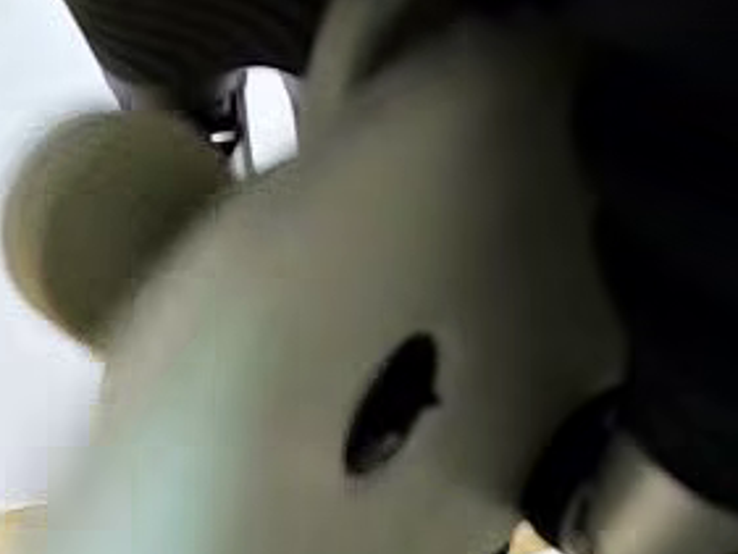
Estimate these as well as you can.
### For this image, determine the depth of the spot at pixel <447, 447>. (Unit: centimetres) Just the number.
7.2

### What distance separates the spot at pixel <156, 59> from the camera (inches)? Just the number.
3.7

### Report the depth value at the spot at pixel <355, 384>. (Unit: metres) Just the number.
0.063

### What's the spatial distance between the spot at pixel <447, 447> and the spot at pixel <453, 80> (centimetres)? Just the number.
3.0

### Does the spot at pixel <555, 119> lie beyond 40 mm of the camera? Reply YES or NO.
YES.

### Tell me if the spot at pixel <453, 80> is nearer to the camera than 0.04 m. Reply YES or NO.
NO.

